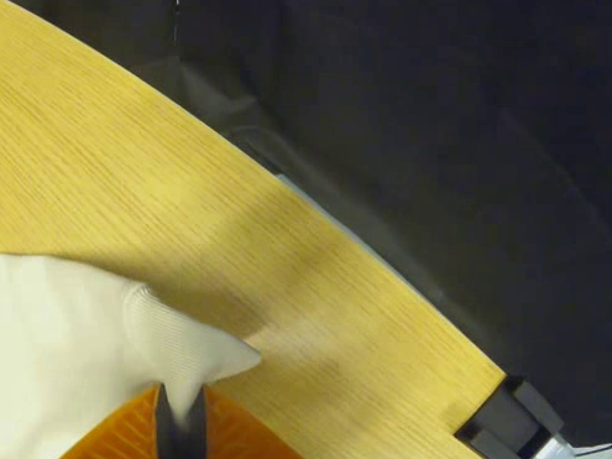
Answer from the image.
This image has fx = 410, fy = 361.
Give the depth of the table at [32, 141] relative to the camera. about 216 millimetres
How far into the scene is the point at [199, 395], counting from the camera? about 131 millimetres
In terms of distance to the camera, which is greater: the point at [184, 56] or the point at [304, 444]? the point at [184, 56]
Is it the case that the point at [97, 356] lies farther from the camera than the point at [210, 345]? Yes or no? yes
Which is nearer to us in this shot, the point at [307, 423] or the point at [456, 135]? the point at [307, 423]
